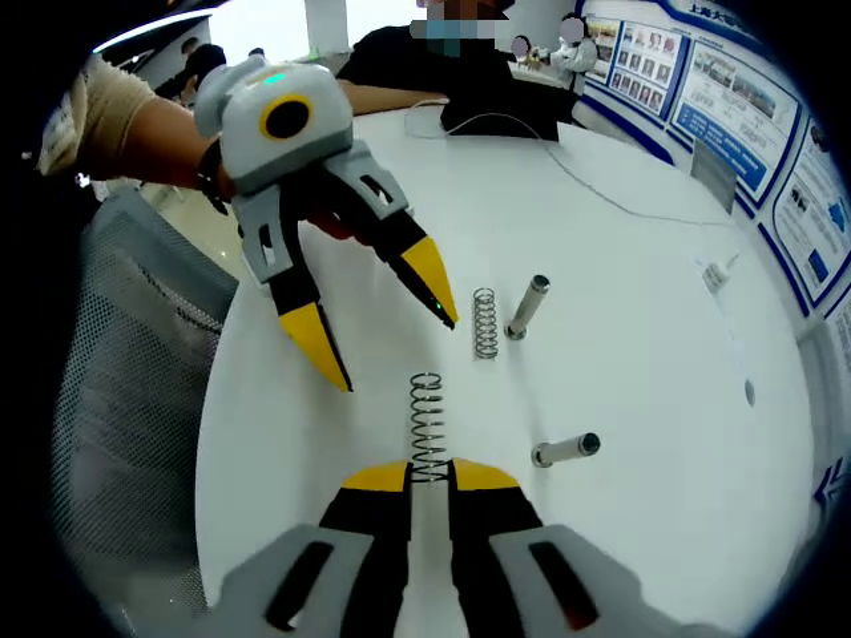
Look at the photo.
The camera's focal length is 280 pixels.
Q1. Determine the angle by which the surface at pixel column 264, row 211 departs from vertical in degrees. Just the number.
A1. 64

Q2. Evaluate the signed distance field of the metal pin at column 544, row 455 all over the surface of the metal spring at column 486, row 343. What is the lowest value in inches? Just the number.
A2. 3

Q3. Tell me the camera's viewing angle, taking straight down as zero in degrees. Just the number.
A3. 32

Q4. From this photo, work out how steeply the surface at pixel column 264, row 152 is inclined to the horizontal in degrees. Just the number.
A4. 73

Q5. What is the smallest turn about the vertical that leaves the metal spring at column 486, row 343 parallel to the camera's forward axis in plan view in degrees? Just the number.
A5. 3

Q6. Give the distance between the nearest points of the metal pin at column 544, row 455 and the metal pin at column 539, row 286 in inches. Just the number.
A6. 3

